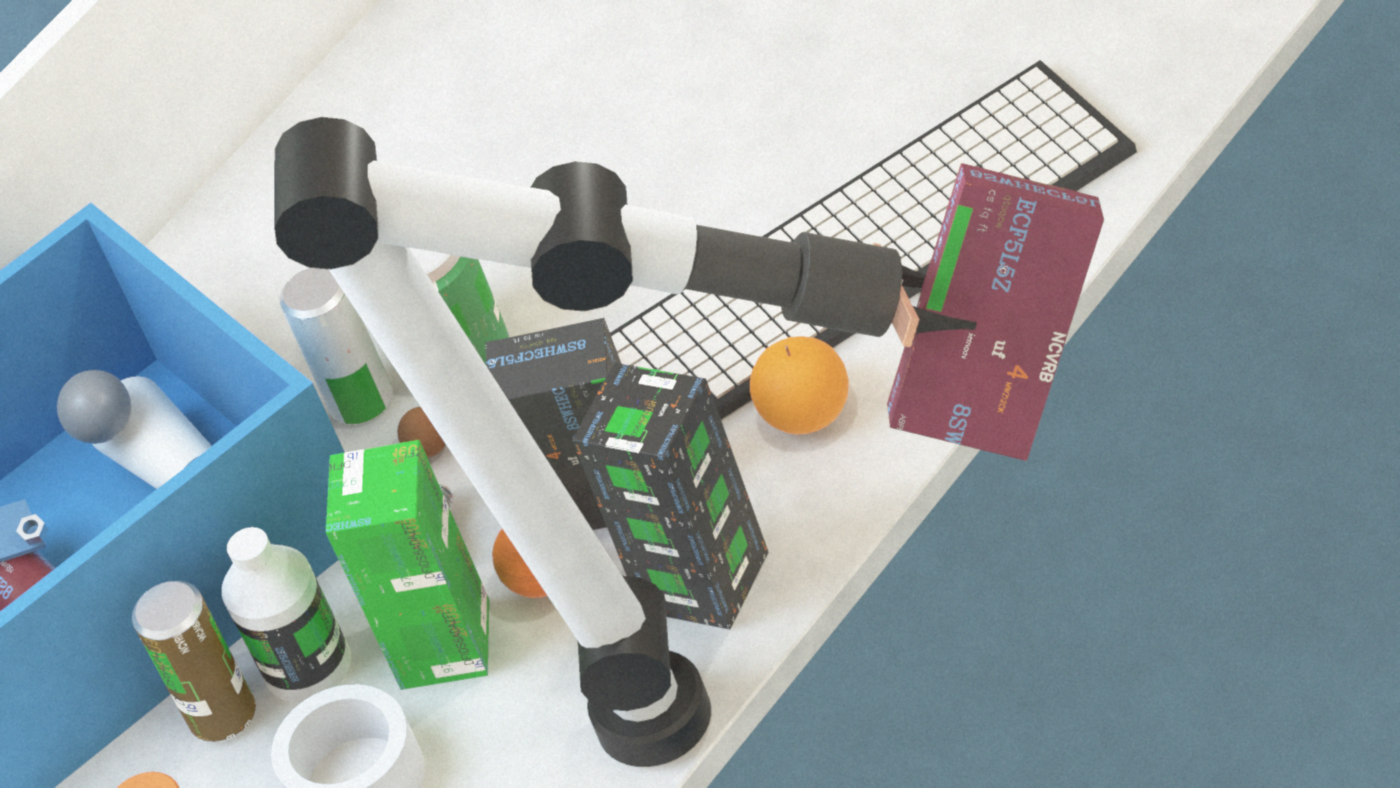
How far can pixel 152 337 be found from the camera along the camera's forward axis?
3.476 m

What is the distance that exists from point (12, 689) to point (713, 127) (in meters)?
0.761

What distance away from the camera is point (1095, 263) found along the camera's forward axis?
3344mm

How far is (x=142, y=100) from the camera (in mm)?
3546

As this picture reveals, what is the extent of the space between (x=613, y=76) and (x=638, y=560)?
582 millimetres

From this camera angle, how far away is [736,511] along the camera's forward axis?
3169mm

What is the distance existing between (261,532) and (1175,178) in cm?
76.5

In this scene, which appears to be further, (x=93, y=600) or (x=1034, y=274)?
(x=93, y=600)

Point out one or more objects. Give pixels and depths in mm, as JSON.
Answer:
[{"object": "nut", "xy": [27, 525], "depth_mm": 3328}, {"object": "ball", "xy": [420, 430], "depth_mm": 3348}]

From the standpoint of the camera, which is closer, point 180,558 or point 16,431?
point 180,558

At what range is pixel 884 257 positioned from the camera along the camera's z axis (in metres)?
2.818

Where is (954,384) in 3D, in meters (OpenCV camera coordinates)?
(0.166, -0.006, 2.857)

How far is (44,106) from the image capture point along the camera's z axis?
345.9 cm

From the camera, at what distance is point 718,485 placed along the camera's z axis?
123.41 inches

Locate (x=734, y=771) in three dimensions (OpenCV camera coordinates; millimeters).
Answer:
(31, 335, 3894)

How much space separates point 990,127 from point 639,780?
64.0 cm

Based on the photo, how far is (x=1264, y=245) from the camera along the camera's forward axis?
4.154m
